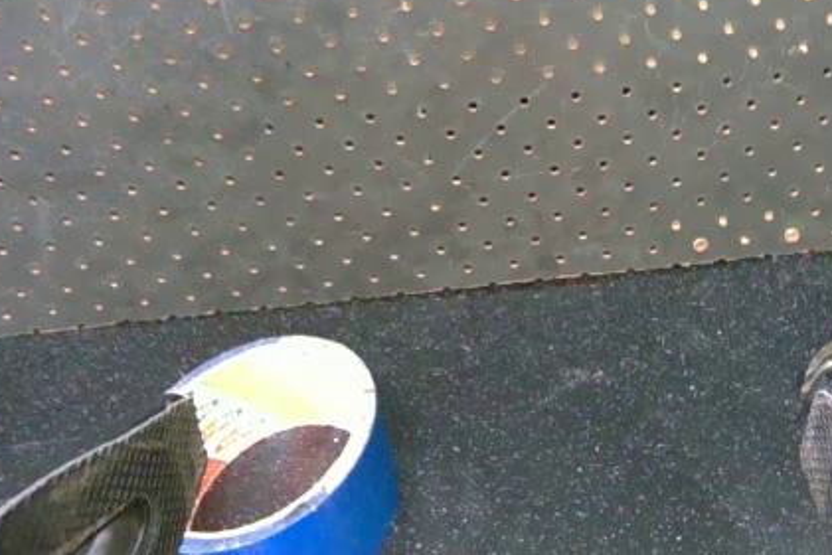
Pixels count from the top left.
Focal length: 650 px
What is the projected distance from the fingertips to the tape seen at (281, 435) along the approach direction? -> 123 mm
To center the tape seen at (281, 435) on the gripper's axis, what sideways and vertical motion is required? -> Left by 99 mm and down by 145 mm
